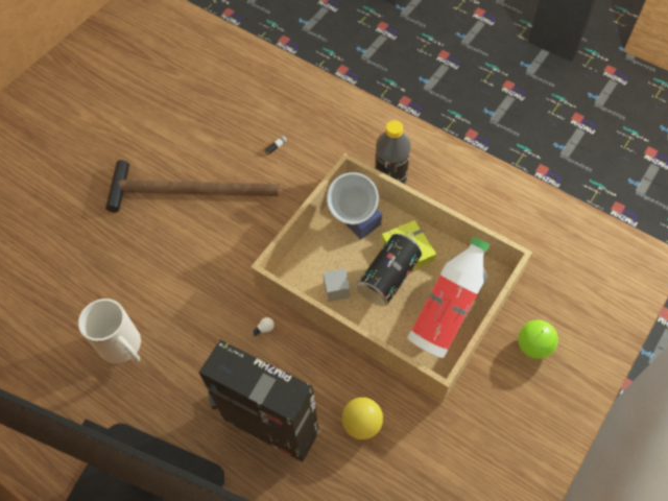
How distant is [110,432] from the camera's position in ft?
3.041

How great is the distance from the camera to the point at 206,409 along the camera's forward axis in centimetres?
122.6

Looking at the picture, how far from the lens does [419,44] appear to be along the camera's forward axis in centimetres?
270.4

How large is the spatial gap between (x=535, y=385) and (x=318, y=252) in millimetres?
460

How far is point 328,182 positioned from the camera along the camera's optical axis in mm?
1369

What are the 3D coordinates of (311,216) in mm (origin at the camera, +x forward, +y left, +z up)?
(1383, 43, 65)

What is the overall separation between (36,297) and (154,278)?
22.0cm

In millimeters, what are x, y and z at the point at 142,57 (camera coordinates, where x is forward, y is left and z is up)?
(1637, 434, 436)

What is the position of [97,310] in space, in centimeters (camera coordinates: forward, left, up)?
(123.7, 40.4, -10.3)

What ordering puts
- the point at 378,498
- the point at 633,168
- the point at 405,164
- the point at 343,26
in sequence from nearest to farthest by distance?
the point at 378,498 < the point at 405,164 < the point at 633,168 < the point at 343,26

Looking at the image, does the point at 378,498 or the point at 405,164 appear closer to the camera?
the point at 378,498

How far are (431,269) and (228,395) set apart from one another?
0.485m

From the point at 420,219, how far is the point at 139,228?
548 millimetres

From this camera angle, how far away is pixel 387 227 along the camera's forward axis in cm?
139.5

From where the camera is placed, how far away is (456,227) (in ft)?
4.409

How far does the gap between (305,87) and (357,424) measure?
2.547ft

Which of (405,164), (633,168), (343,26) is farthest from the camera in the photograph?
(343,26)

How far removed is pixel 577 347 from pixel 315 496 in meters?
0.522

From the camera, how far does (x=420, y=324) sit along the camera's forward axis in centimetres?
118.3

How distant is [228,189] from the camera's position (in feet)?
4.672

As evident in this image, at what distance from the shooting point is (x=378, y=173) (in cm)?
137.0

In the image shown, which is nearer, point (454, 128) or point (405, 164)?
point (405, 164)
